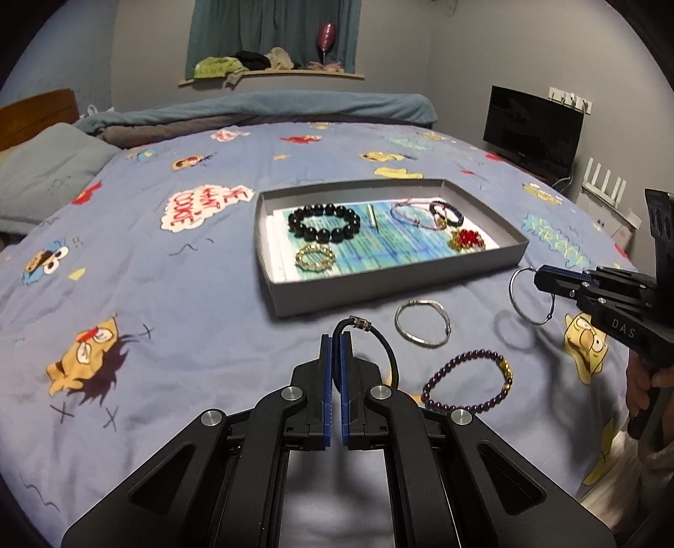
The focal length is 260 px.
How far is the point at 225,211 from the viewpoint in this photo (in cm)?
33.6

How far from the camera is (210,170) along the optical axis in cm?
48.2

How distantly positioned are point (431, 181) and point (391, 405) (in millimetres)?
390

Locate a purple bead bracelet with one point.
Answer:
(468, 385)

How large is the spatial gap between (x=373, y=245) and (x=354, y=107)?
41.90 inches

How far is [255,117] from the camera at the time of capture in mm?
932

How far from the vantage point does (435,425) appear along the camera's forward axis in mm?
66

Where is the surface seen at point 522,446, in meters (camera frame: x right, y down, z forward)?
(0.130, 0.117, 0.116)

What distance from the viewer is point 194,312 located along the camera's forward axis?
0.659 ft

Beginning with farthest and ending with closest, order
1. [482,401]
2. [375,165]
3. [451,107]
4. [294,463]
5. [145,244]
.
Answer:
1. [451,107]
2. [375,165]
3. [145,244]
4. [482,401]
5. [294,463]

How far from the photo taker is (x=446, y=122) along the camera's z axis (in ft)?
6.045

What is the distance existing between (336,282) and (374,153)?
531 millimetres

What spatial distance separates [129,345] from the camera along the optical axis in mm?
153

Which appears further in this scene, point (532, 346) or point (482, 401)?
point (532, 346)

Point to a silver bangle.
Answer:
(422, 322)

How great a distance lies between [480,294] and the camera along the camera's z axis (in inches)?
8.85

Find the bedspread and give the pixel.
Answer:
(169,337)

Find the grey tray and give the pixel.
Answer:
(379, 291)

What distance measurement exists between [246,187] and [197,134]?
0.672m

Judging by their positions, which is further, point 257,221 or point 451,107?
point 451,107

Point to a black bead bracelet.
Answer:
(323,222)

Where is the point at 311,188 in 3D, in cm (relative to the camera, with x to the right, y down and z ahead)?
(-3.3, -12.1, 33.5)

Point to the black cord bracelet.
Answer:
(390, 354)
